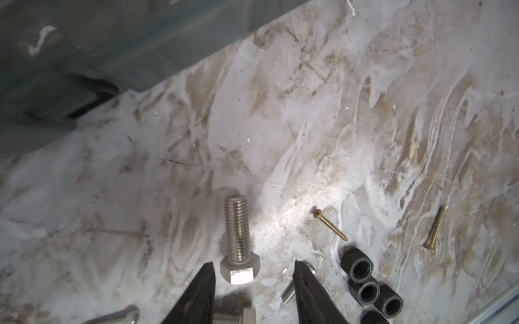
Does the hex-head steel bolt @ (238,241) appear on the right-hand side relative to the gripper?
No.

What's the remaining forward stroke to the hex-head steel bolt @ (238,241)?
3 centimeters.

